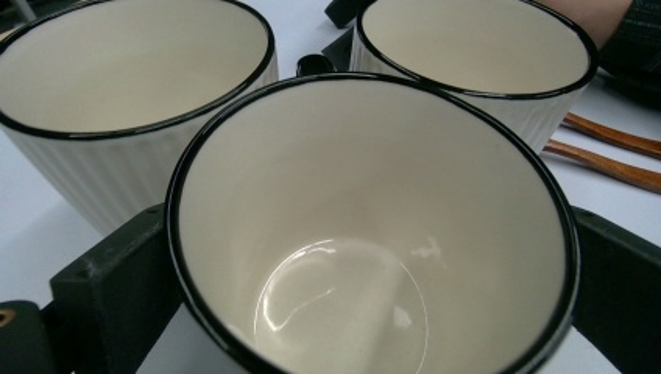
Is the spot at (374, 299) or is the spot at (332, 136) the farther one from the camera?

the spot at (374, 299)

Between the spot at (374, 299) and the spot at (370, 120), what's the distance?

77 mm

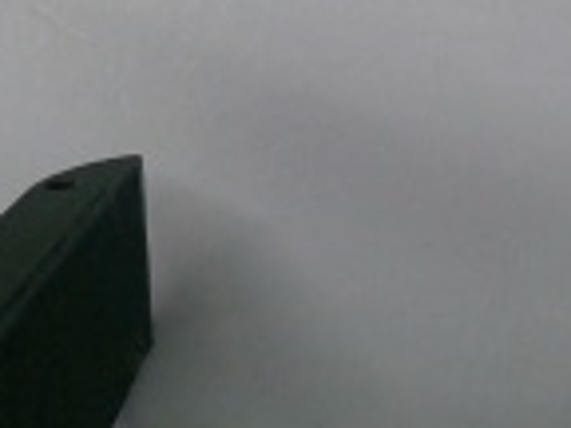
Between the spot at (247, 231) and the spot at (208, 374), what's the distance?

19 mm

